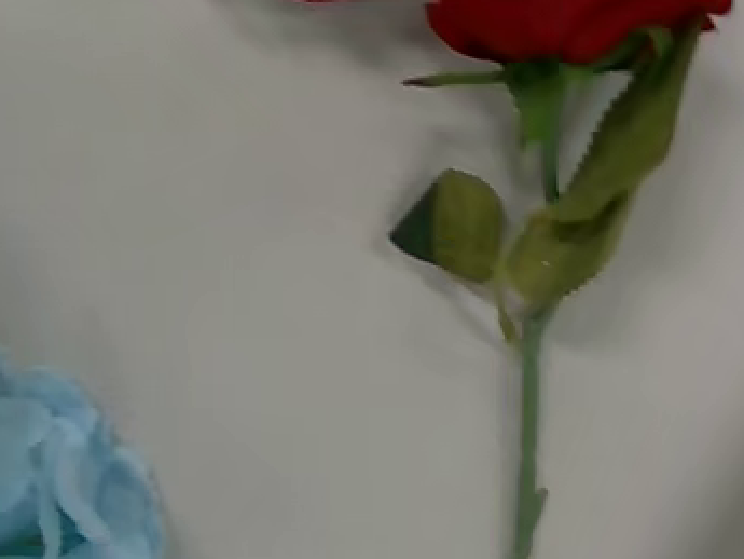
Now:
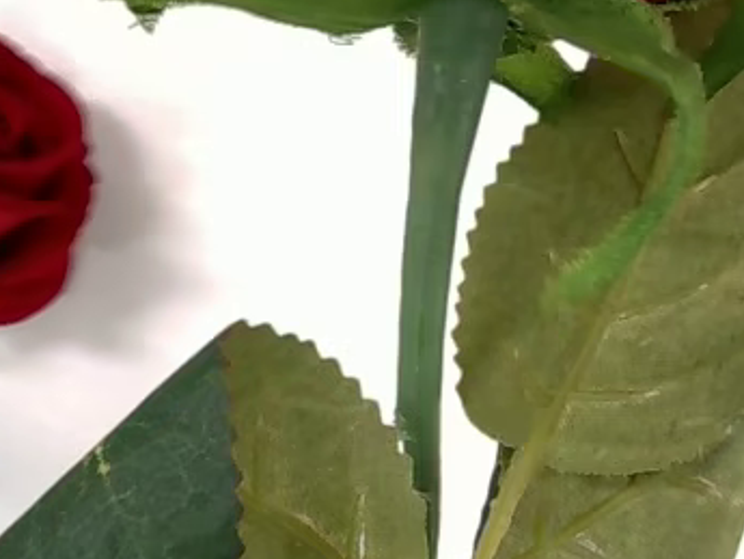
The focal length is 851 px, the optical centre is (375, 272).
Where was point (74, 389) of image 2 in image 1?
[322, 91]
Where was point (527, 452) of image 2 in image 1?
moved
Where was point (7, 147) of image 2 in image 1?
out of view
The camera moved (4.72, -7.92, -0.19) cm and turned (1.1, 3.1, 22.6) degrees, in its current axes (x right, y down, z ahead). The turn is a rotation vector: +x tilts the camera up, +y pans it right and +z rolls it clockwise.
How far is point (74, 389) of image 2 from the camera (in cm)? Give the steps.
In image 1: (322, 91)
Lens distortion: small
Without the rotation = (322, 91) rotated by (-1.1, -3.1, -22.6) degrees = (214, 150)
Disparity in y = 150 - 389 = -239 px
Pixels from centre = 150 - 272 = -122 px
Depth = (focal length · move down - pixels from centre · move ahead) / disparity = (851 · (-7.92) - (-122) · (-0.19)) / (-239) = (-6739.92 - 23.18) / (-239) = -6763.1 / (-239) = 28.3 cm
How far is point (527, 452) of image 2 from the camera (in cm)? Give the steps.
In image 1: it moved, so can't triangulate
Depth by eye ≈ 9.1 cm
